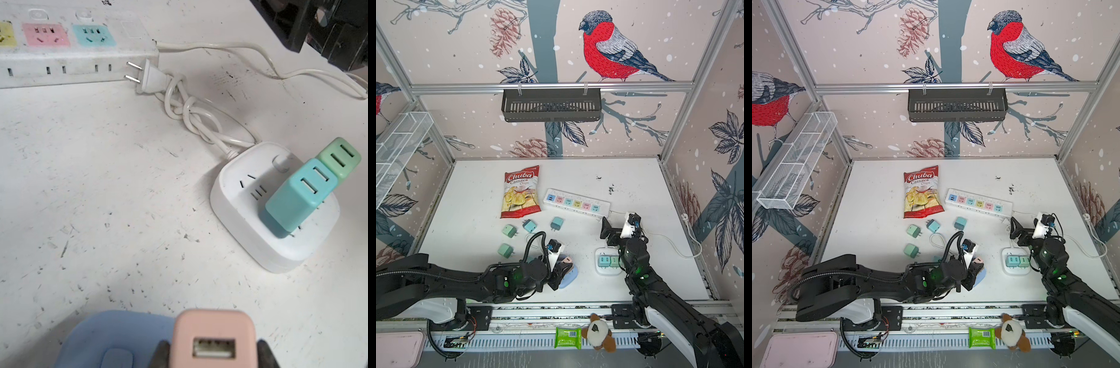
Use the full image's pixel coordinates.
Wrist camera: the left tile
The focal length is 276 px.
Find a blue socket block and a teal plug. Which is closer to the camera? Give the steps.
Blue socket block: at (92, 365), depth: about 13.5 cm
Teal plug: at (295, 199), depth: about 18.1 cm
Comparison: 13.5 < 18.1
Closer: blue socket block
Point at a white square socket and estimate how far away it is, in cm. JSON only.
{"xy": [287, 250], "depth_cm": 20.7}
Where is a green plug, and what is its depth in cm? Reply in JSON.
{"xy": [340, 156], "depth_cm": 20.7}
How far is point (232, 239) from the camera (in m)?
0.232
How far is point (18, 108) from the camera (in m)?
0.238
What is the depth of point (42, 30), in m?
0.254
